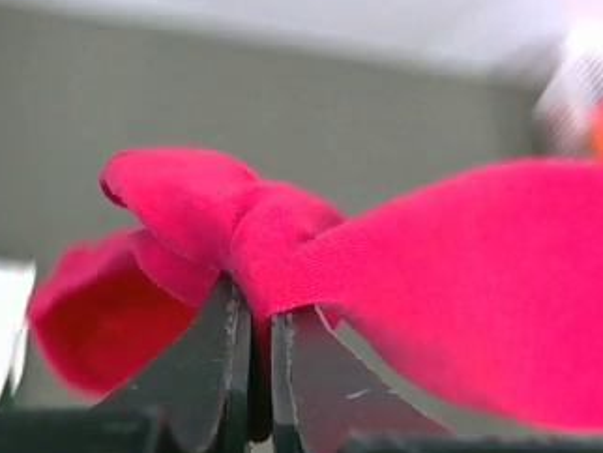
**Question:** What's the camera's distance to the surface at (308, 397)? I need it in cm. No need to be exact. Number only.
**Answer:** 8

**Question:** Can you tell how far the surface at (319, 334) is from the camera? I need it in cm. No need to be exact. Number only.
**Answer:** 10

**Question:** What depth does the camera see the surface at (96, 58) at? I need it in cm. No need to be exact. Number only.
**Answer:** 75

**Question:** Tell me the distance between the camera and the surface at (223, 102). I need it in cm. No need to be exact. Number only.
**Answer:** 80

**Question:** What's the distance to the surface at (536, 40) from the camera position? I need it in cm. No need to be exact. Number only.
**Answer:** 92

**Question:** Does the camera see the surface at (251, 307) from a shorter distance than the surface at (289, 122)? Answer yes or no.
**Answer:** yes

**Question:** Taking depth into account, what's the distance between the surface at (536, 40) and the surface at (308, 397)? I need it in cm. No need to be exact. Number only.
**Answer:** 93

